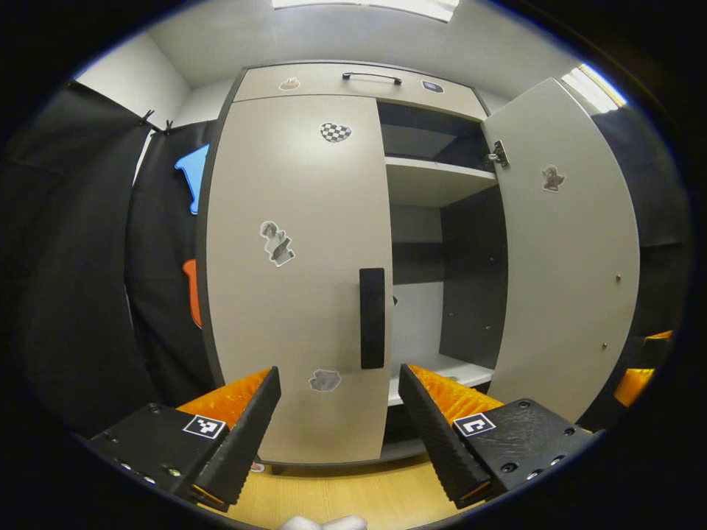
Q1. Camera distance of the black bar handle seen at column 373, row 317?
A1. 27.2 centimeters.

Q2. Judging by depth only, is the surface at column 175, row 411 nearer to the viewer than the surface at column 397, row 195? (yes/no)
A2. Yes.

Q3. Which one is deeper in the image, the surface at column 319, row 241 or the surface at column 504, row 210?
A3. The surface at column 504, row 210.

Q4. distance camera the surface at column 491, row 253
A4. 41.7 centimeters.

